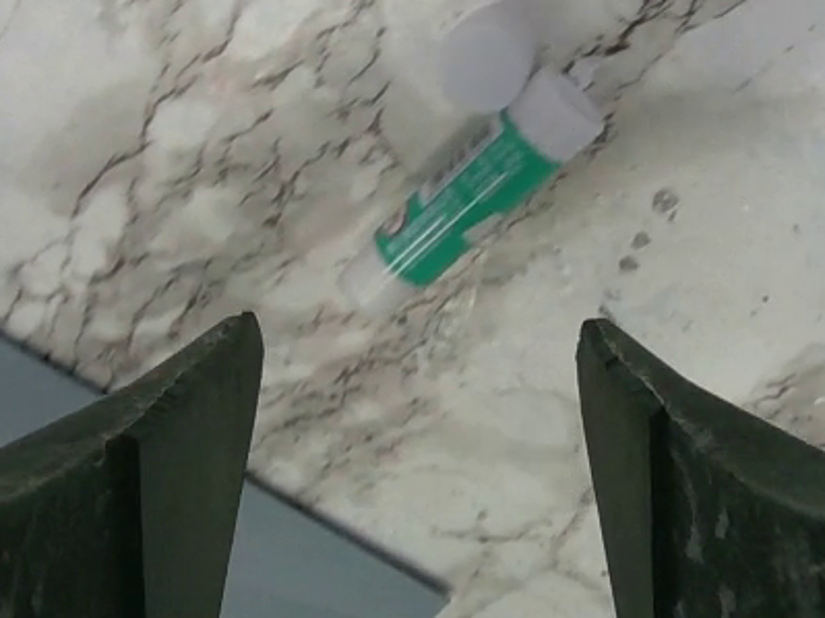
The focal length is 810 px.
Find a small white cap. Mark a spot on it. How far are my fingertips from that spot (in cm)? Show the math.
Where the fingertips would meet: pixel (417, 341), depth ≈ 14.9 cm
Small white cap: pixel (559, 120), depth ≈ 17.6 cm
Forward = object depth − fingertip depth = 17.6 − 14.9 = 2.7 cm
Right of the fingertips ≈ 3.0 cm
Down from the fingertips ≈ -4.4 cm
Total distance = √(forward² + right² + down²) = √(2.7² + 3.0² + (-4.4)²) = 6.0 cm
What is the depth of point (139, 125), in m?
0.219
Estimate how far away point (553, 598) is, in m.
0.261
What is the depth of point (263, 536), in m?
0.274
